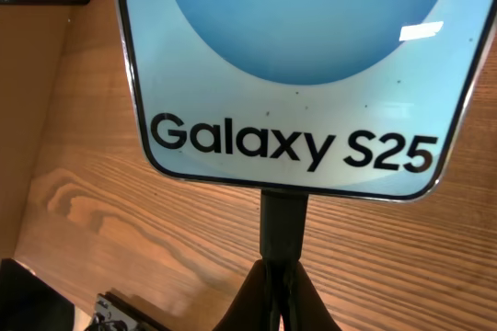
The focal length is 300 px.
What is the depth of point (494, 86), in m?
0.28
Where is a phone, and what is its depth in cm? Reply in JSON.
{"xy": [301, 95], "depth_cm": 6.2}
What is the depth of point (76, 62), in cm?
69.8
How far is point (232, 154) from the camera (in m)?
0.07
